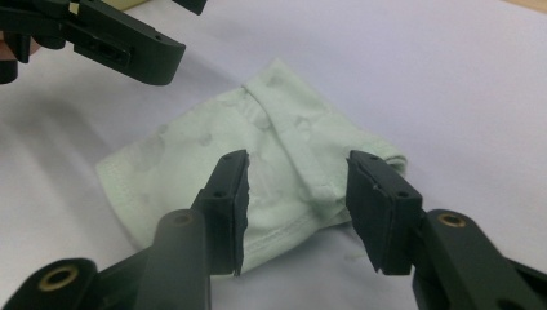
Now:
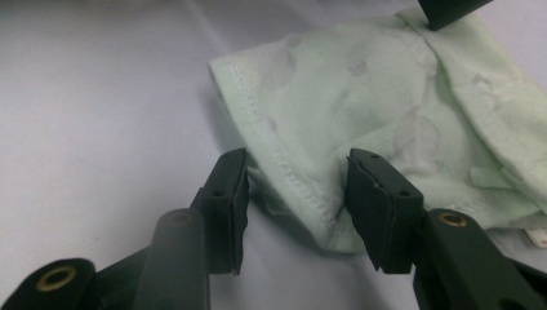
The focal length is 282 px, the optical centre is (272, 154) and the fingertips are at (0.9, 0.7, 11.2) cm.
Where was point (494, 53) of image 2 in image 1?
[310, 96]
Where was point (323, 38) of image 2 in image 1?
[183, 121]
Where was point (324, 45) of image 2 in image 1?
[184, 126]
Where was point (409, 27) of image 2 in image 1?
[248, 94]
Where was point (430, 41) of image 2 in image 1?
[261, 102]
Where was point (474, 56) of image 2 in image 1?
[296, 102]
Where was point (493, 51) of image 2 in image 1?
[308, 95]
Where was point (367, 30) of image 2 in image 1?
[214, 106]
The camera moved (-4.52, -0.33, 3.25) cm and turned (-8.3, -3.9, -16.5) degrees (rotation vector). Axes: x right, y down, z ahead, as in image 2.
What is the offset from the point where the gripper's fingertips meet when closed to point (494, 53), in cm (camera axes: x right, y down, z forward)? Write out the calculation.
Match in image 1: (310, 96)
Lens distortion: small
With the camera's turn undone = (310, 96) rotated by (8.3, 3.9, 16.5) degrees = (353, 68)
Disparity in x = 353 - 494 = -141 px
Pixels from centre = 353 - 272 = 81 px
Depth = (focal length · move right - pixels from centre · move ahead) / disparity = (282 · (-4.52) - 81 · 3.25) / (-141) = (-1274.64 - 263.25) / (-141) = -1537.89 / (-141) = 10.9 cm
Right of the camera ≈ 8.7 cm
Down from the camera ≈ -4.0 cm
Offset = (right, down, depth) - fingertips = (8.7, -4.0, 10.9) - (0.9, 0.7, 11.2) = (7.8, -4.7, -0.3) cm
Is that point where the fingertips would close? no
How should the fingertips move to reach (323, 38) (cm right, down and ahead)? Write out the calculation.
Match in image 1: (183, 121)
Lens distortion: small
With the camera's turn undone = (183, 121) rotated by (8.3, 3.9, 16.5) degrees = (220, 58)
Disparity in x = 220 - 323 = -103 px
Pixels from centre = 220 - 272 = -52 px
Depth = (focal length · move right - pixels from centre · move ahead) / disparity = (282 · (-4.52) - (-52) · 3.25) / (-103) = (-1274.64 - (-169)) / (-103) = -1105.64 / (-103) = 10.7 cm
Right of the camera = (x - centre x) · depth / focal length = (323 - 272) · 10.7 / 282 = 1.9 cm
Down from the camera = (y - centre y) · depth / focal length = (38 - 154) · 10.7 / 282 = -4.4 cm
Offset = (right, down, depth) - fingertips = (1.9, -4.4, 10.7) - (0.9, 0.7, 11.2) = (1.0, -5.1, -0.5) cm
Is that point where the fingertips would close? no
